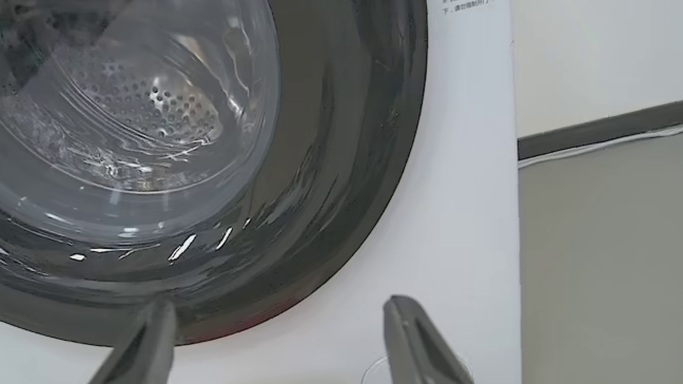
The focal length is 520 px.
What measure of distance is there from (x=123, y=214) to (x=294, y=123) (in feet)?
0.622

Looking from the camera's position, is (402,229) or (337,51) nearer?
(337,51)

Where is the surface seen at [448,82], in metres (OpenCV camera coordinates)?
(0.071, -0.073, 0.367)

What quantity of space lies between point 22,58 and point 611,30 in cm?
77.8

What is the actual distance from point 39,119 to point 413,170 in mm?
316

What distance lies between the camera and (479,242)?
0.440m

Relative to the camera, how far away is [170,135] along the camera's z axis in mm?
432

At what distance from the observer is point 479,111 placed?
0.379 m

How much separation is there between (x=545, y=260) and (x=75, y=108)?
24.18 inches

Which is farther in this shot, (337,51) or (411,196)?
(411,196)

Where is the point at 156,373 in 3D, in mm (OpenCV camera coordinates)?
(-31, 31, 82)

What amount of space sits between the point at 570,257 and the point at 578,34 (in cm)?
32.8

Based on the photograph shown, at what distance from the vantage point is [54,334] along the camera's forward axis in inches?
17.77

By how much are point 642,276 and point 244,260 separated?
51.8cm

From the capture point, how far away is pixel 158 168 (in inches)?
17.28

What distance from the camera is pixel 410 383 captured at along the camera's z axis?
88mm

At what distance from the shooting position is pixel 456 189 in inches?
16.22

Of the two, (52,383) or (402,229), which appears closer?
(402,229)

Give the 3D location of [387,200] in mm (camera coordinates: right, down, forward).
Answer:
(33, 7, 389)

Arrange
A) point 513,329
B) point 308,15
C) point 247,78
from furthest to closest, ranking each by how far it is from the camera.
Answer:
1. point 513,329
2. point 247,78
3. point 308,15

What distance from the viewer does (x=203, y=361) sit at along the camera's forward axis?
0.505 meters

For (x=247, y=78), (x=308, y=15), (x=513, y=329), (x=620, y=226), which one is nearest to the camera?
(x=308, y=15)

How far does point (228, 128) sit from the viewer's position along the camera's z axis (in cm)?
41.5
